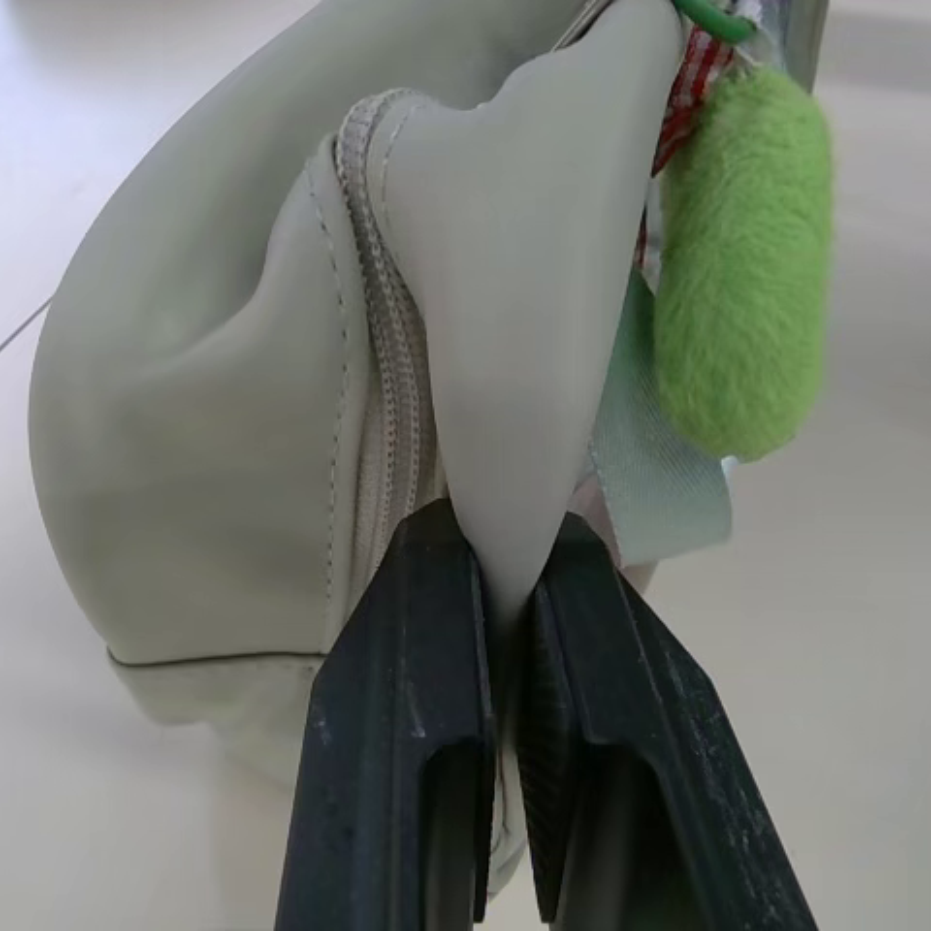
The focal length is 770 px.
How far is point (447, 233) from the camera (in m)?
0.08
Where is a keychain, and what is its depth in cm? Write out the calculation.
Pixel: (745, 274)
Edge pixels: (666, 230), (831, 230)
Apparent size = 831 - 666 = 165 px
Physical size ≈ 2.2 cm
Distance from the camera = focal length × physical size / apparent size = 770 × 2.2 / 165 = 10.3 cm
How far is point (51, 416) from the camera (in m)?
0.11
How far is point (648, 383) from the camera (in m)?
0.11
